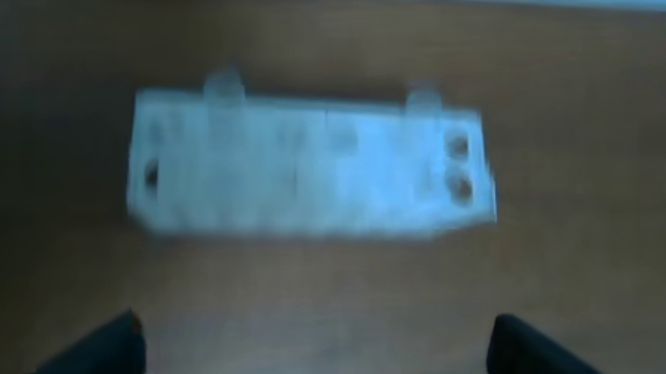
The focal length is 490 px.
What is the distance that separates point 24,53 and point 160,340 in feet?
0.674

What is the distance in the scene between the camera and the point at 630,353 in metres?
0.350

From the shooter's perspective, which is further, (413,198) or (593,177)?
(593,177)

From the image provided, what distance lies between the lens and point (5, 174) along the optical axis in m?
0.287

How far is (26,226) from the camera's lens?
0.284 metres

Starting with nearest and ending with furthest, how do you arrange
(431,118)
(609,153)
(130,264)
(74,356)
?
(74,356) < (431,118) < (130,264) < (609,153)

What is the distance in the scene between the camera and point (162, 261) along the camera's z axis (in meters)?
0.297

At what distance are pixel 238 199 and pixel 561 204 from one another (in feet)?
0.832

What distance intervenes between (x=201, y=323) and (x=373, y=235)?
123 mm

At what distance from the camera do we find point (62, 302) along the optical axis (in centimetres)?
28.0

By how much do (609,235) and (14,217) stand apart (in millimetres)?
407

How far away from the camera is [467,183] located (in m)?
0.259

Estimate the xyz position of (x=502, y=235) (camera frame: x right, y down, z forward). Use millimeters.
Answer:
(120, 34, 350)

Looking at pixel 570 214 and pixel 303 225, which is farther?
pixel 570 214

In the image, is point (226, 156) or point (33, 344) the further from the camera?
point (33, 344)

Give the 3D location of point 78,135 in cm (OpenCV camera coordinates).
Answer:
(-16.3, -3.3, 30.1)

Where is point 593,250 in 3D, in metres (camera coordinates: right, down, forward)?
(0.190, 0.046, 0.363)

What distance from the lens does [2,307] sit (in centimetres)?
27.3

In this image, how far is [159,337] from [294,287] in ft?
0.281

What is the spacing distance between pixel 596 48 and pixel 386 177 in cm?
27.2

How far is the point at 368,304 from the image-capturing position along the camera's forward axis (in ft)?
1.049

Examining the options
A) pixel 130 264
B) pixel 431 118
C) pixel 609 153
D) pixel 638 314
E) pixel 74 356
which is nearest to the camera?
pixel 74 356

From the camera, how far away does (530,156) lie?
1.211 feet
